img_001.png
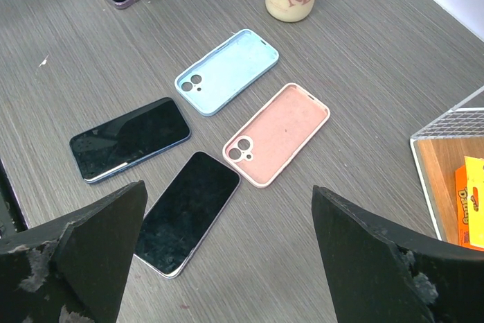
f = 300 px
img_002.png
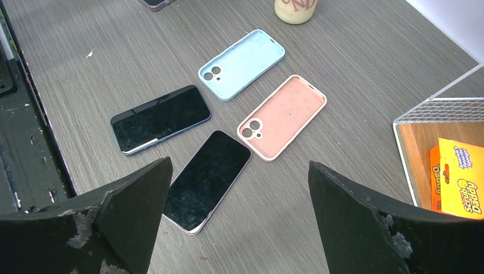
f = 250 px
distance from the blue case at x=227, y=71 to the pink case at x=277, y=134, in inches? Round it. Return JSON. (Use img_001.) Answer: {"value_in": 5}
